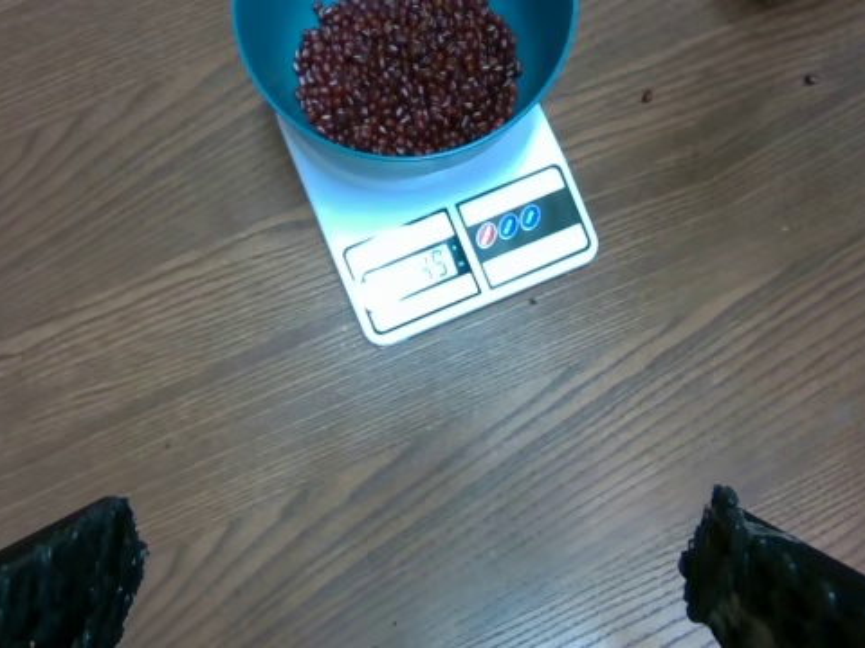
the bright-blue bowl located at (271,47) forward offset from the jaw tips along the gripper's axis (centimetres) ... 27.2
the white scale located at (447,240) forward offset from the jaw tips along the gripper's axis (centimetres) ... 26.9
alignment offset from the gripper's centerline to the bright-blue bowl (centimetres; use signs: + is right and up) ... (-8.3, +6.9)
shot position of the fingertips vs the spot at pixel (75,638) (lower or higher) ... higher
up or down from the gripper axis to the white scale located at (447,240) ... down
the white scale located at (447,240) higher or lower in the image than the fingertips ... higher
